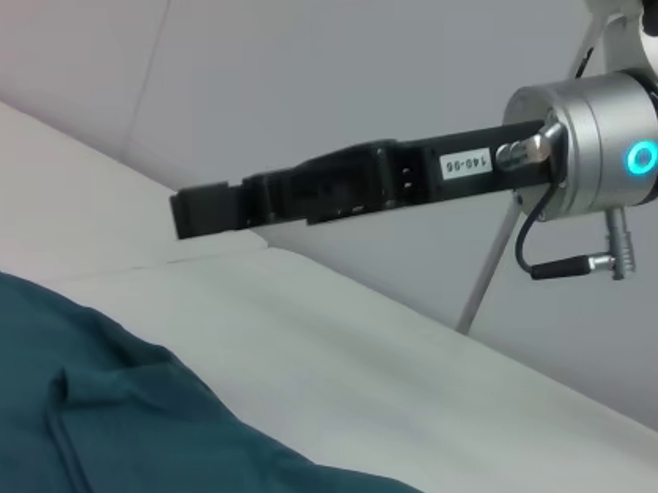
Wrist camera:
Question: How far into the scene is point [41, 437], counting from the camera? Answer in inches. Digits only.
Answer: 16.5

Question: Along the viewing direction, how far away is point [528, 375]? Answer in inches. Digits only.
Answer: 31.3

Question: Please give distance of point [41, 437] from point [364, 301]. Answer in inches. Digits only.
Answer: 17.2

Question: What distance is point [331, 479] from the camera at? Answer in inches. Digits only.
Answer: 17.8

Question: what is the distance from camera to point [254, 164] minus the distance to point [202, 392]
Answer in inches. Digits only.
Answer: 16.9

